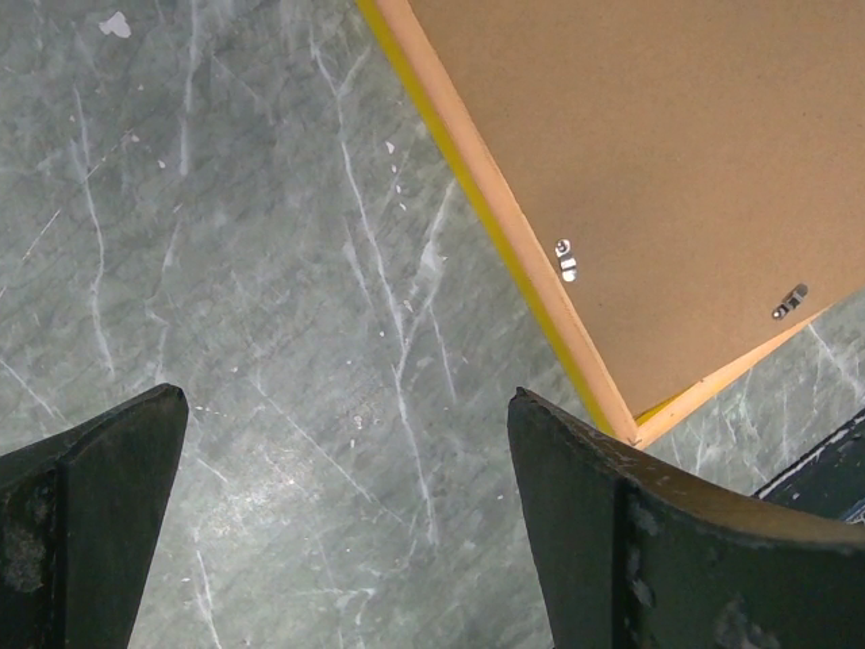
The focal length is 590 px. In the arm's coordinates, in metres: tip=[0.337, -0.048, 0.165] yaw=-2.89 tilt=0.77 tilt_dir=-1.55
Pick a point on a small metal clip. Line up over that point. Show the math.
Small metal clip: at (792, 300)
Spot straight below the gripper: (292, 319)
Offset right in the picture ≈ 0.294 m
Offset up in the picture ≈ 0.008 m
Picture right, in the arm's axes = (cos(yaw), sin(yaw)) = (cos(-2.89), sin(-2.89)) = (-0.969, -0.249)
Picture up, in the arm's axes = (-sin(yaw), cos(yaw)) = (0.249, -0.969)
Move = offset right × picture right + offset up × picture up = 0.294 × (-0.969, -0.249) + 0.008 × (0.249, -0.969) = (-0.283, -0.081) m
Target = tip + move = (0.337, -0.048) + (-0.283, -0.081) = (0.054, -0.129) m
Distance to move = √((-0.283)² + (-0.081)²) = 0.294 m
Lined up to begin with (within 0.02 m)? 0.294 ≥ 0.02, so no
